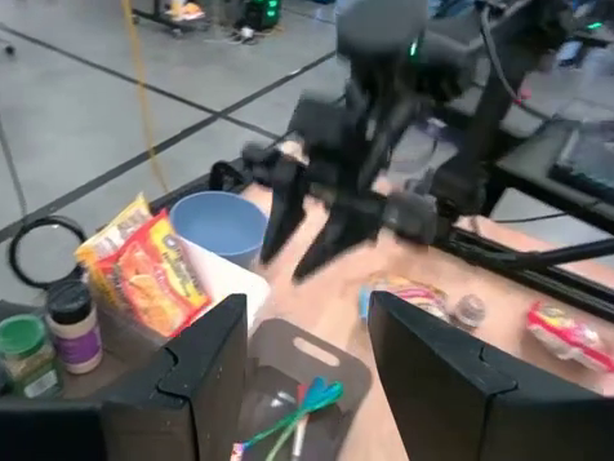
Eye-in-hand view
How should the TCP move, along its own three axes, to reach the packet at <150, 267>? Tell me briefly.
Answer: Shift 150 mm left, 154 mm down and 358 mm forward.
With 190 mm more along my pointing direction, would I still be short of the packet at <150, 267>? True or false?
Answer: True.
